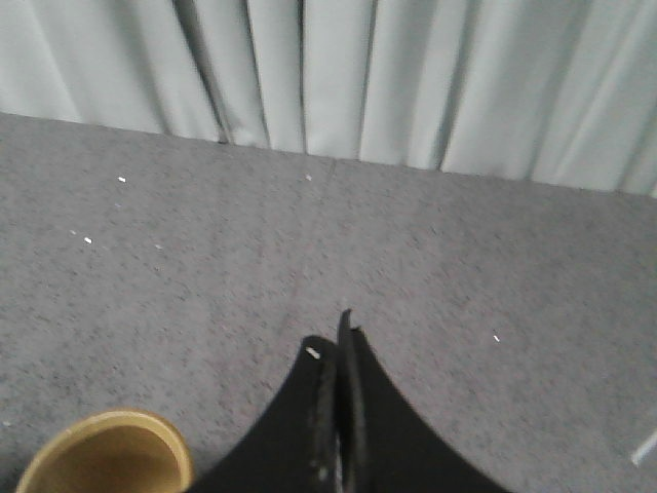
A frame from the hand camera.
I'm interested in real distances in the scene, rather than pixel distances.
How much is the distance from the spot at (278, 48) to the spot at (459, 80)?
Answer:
Straight line: 8.2 inches.
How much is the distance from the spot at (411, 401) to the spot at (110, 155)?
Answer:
Straight line: 18.8 inches.
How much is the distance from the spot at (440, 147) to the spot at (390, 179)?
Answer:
Straight line: 3.0 inches.
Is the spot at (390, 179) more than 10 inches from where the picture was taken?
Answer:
Yep.
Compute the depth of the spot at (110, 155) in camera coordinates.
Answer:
Maybe 25.5 inches.
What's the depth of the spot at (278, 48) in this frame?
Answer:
Somewhere near 22.6 inches.
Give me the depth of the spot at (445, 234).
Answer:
Roughly 22.4 inches.
